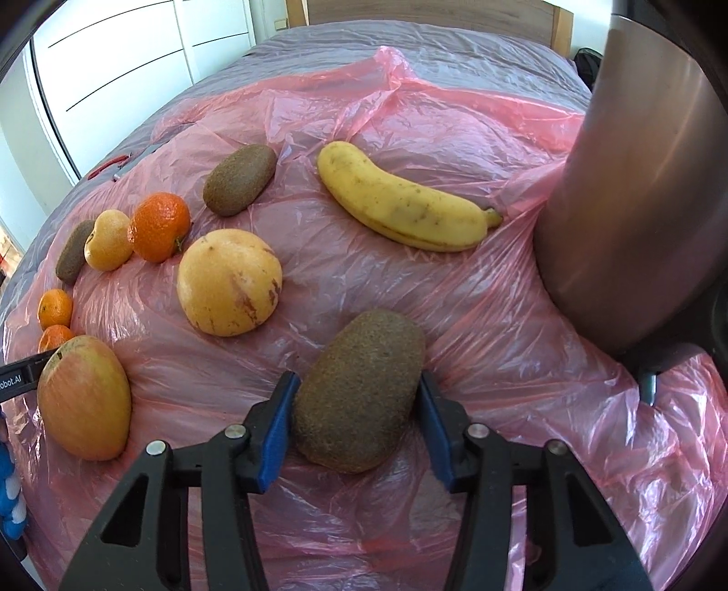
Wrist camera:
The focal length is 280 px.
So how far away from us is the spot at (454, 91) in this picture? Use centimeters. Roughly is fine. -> 22
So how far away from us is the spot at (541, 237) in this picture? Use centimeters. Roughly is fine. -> 14
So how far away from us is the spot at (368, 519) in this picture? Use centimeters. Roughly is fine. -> 8
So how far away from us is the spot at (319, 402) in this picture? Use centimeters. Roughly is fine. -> 9
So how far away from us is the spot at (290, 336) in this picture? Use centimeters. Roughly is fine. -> 12
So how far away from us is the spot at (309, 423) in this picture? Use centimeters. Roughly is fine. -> 9
